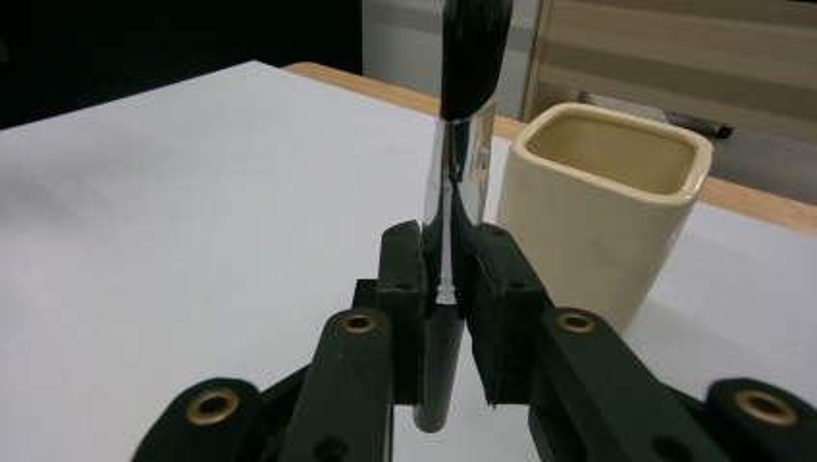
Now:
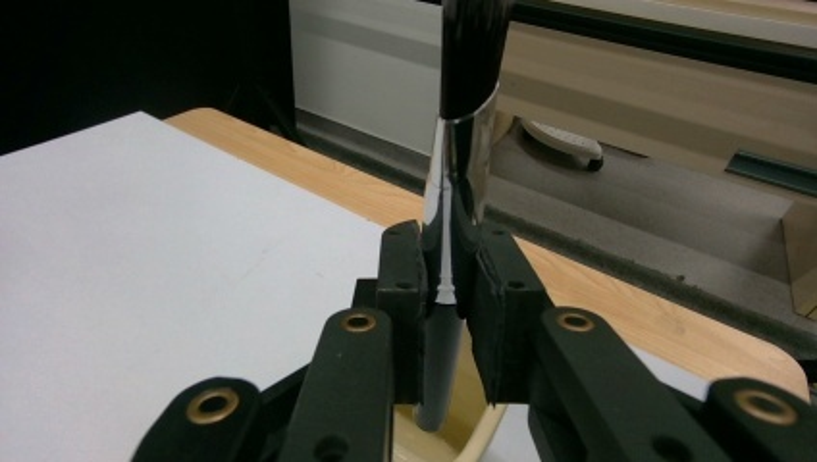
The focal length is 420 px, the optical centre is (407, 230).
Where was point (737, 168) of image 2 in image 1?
out of view
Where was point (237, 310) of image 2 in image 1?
[379, 192]
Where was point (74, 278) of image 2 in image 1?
[231, 169]
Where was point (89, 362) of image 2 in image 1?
[260, 223]
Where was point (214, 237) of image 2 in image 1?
[344, 144]
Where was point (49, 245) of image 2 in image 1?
[204, 148]
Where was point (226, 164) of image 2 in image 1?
[340, 96]
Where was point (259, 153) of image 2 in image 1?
[364, 92]
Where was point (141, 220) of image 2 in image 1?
[277, 132]
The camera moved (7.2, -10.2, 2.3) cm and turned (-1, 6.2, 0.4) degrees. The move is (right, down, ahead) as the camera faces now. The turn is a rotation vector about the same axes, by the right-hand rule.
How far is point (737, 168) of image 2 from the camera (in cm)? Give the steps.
Match in image 1: out of view, so can't triangulate
Estimated depth ≈ 111.8 cm
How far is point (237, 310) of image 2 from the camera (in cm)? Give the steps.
Match in image 1: (379, 192)
Lens distortion: small
With the camera's turn undone = (379, 192) rotated by (1, -6.2, -0.4) degrees = (332, 184)
Disparity in y = 184 - 310 = -126 px
Pixels from centre = 184 - 230 = -46 px
Depth = (focal length × move down - pixels from centre × move ahead) / disparity = (420 × (-10.2) - (-46) × 2.3) / (-126) = (-4284 - (-105.8)) / (-126) = -4178.2 / (-126) = 33.2 cm
